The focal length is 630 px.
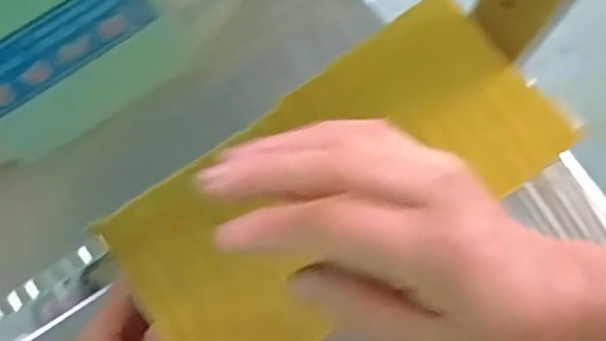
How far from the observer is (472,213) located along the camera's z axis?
9.02 inches

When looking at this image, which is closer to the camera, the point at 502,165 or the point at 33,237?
the point at 502,165

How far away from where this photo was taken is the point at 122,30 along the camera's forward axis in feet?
2.272

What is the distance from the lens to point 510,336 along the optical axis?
240 mm

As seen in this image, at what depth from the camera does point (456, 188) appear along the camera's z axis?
235mm

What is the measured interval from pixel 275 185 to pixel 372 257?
0.047 metres

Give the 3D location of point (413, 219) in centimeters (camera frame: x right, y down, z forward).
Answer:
(3.9, 1.7, 22.0)

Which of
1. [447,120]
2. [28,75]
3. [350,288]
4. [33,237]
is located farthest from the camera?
[33,237]

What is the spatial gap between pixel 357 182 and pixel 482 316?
0.223ft

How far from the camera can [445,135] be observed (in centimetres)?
34.6

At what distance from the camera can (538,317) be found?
242 millimetres

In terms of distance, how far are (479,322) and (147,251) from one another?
177mm

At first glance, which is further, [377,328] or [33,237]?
[33,237]

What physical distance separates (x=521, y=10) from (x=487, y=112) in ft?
0.183

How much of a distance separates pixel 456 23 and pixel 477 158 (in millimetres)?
76

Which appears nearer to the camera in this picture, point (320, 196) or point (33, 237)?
point (320, 196)

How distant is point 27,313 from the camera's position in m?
0.617

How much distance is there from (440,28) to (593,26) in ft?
3.998

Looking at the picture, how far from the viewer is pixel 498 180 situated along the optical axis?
13.26 inches

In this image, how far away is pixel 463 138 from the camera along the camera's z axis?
13.53 inches

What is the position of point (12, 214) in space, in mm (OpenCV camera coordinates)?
(-493, 75, 1072)

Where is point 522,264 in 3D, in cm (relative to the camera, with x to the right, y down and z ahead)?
(8.2, 3.5, 23.4)

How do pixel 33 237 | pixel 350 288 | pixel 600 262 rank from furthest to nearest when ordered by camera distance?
pixel 33 237 → pixel 600 262 → pixel 350 288
